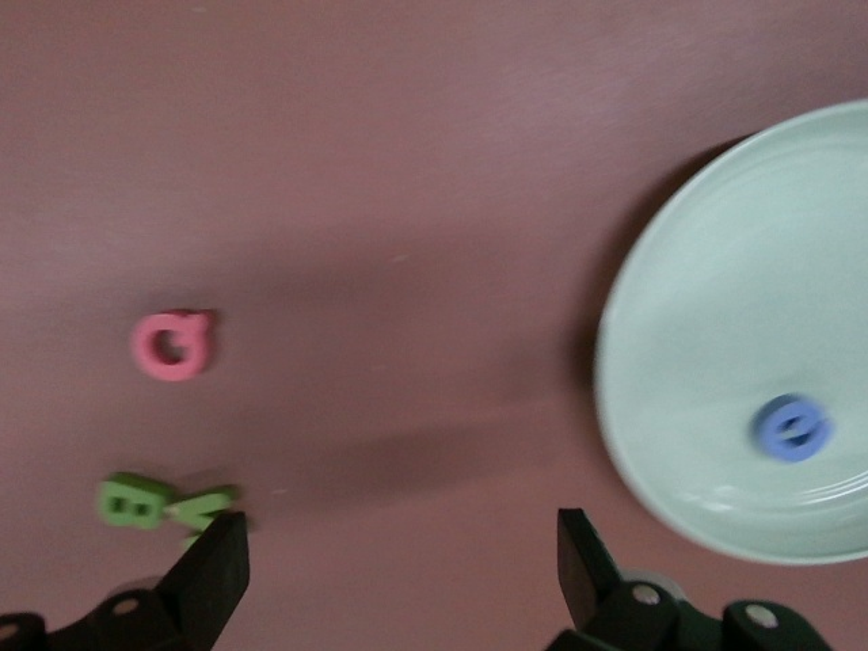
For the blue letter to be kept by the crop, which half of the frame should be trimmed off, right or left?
left
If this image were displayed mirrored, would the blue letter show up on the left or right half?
left
